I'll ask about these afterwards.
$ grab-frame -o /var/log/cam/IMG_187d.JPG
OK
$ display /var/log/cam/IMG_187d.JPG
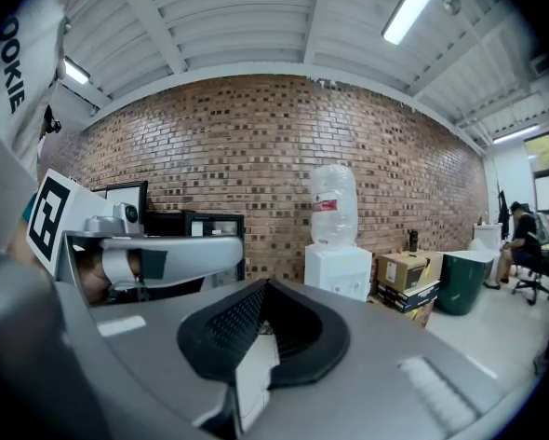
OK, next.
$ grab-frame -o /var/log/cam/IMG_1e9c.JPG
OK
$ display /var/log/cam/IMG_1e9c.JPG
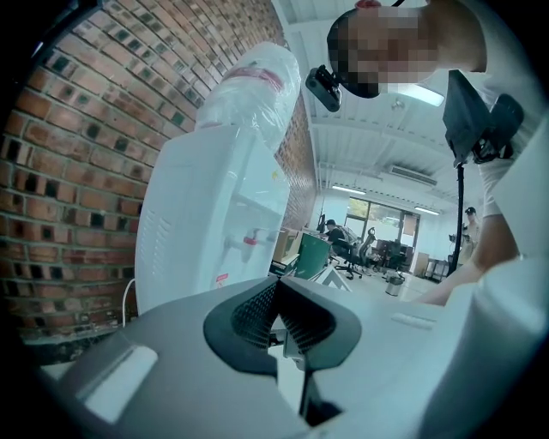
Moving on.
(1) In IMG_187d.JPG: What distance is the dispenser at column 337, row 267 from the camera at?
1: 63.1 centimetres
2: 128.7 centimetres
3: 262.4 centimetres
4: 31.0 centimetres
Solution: 1
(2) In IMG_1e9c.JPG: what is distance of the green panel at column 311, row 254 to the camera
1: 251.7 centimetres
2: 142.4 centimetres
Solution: 2
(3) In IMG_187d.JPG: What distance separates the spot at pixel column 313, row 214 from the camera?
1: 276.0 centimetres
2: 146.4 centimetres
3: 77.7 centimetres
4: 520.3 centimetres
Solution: 3
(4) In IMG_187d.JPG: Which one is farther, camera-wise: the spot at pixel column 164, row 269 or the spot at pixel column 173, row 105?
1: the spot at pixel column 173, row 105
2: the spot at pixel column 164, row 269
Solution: 1
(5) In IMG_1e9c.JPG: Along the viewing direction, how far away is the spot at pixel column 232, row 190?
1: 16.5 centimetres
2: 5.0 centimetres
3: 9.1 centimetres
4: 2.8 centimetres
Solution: 1
